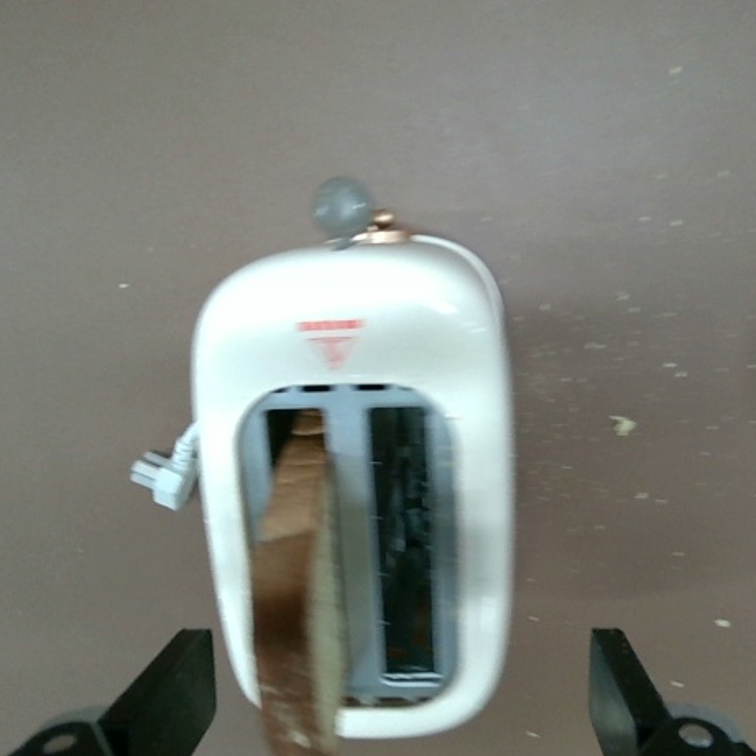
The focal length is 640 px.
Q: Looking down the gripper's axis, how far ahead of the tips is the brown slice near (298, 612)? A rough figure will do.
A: 0.04 meters.
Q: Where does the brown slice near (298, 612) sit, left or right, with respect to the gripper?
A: Left.
